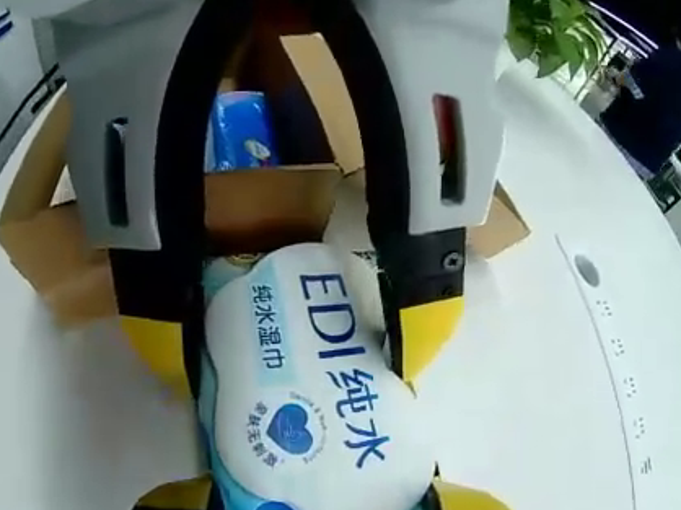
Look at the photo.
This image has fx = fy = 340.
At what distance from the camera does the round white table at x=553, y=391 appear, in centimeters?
I'd estimate 20 cm.
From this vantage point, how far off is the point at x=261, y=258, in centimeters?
Estimated at 14 cm.
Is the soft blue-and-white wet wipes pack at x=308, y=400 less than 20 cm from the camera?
yes
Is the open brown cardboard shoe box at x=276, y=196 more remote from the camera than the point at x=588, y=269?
no
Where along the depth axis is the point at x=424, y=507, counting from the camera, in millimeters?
Around 86 mm.
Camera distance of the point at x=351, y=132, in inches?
The camera is 6 in from the point at x=351, y=132.
